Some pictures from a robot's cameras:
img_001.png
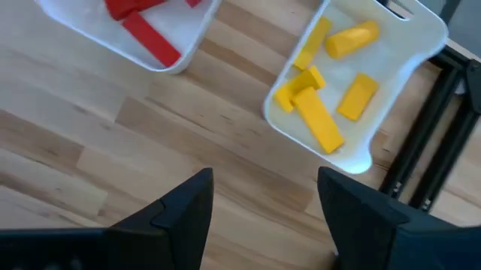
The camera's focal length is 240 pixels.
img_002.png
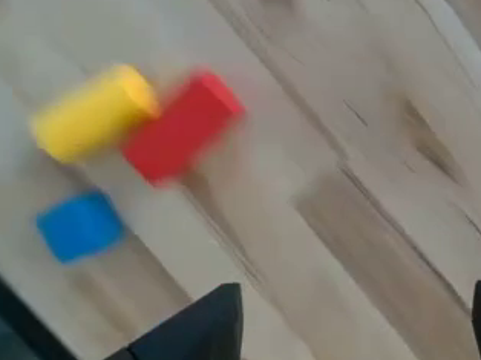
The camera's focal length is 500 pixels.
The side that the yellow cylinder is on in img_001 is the right.
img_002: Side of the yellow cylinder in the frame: left.
